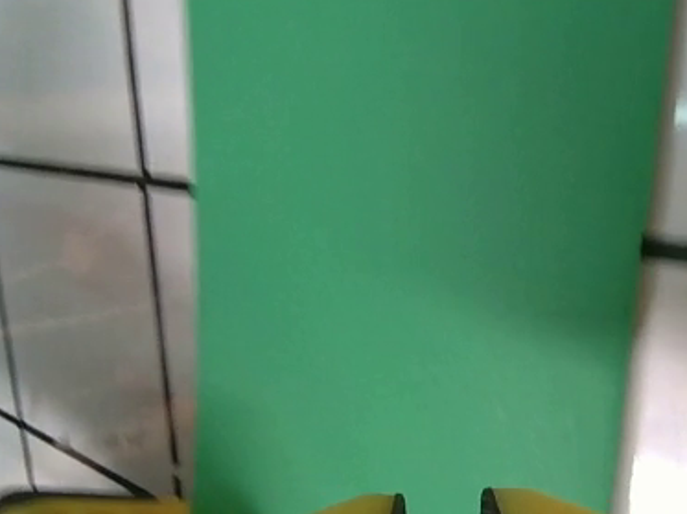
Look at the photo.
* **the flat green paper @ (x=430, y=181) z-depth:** 13 cm
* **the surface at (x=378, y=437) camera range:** 16 cm
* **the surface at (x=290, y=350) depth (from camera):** 17 cm
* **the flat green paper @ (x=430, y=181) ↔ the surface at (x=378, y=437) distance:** 6 cm
